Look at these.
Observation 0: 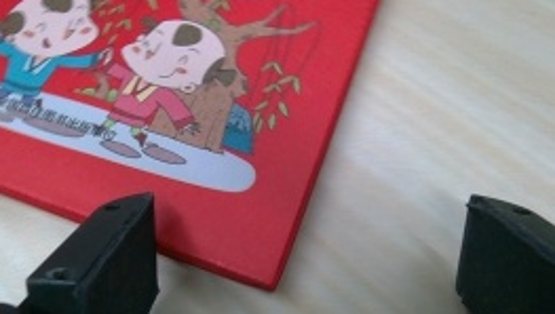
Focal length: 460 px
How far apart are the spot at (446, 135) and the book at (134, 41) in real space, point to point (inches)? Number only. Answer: 3.4
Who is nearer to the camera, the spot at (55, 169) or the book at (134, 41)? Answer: spot at (55, 169)
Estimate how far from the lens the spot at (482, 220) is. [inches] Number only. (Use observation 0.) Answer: 3.2
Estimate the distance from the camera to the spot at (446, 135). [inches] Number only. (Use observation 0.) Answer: 4.8
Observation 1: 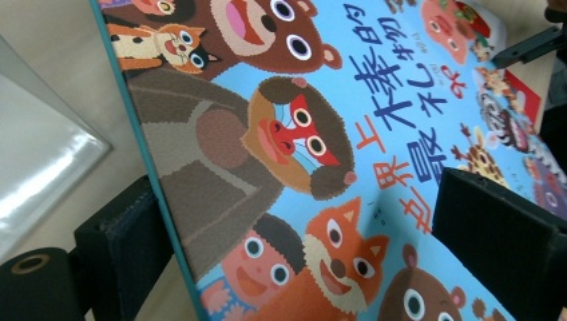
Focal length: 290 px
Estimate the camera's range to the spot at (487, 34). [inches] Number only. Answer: 9.4
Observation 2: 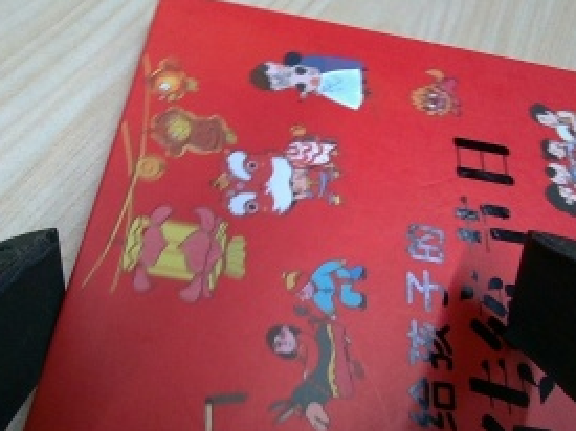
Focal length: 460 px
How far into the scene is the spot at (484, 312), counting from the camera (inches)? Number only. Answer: 3.7
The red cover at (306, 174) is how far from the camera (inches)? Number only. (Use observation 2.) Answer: 3.9
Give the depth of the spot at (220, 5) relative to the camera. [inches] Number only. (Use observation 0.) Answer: 5.0
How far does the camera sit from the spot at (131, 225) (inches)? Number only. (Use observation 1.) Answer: 2.5
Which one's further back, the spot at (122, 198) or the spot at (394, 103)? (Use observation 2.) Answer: spot at (394, 103)
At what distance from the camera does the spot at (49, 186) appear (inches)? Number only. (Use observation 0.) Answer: 3.9
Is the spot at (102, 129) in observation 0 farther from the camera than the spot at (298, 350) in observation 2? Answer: yep
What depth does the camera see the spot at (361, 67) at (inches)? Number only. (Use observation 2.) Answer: 4.7
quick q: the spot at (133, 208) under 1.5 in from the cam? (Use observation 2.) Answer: nope
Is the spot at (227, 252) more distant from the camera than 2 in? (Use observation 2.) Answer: yep
